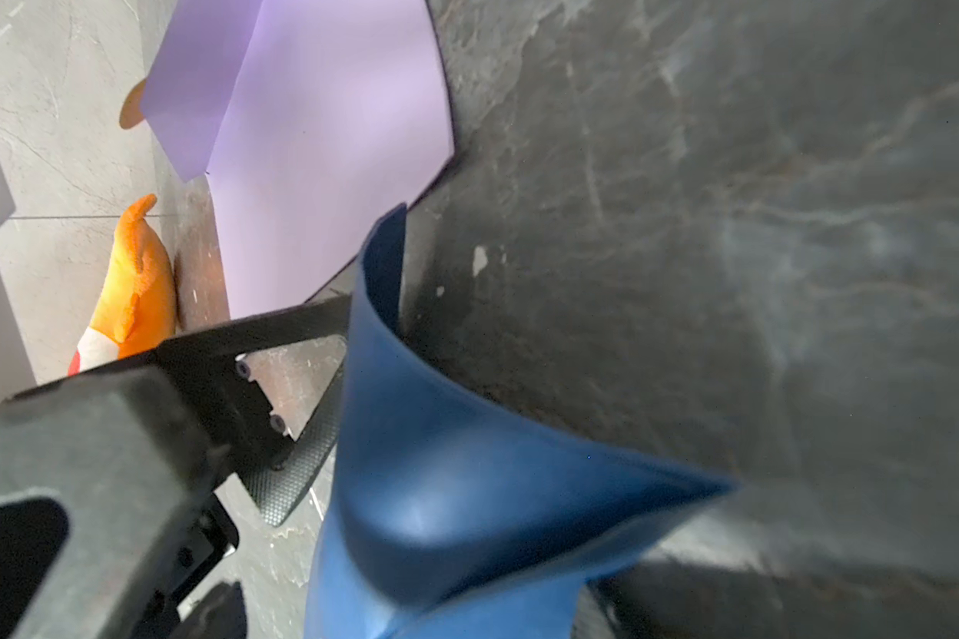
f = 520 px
Which way, right or left, should a helper shove the orange plush toy at (134, 319), as seen by the camera, so the gap between it and the gripper shrinks? -> right
Suppose the image is cut in two down the middle and only the right piece is saved. Is the orange plush toy at (134, 319) in the saved piece? -> no
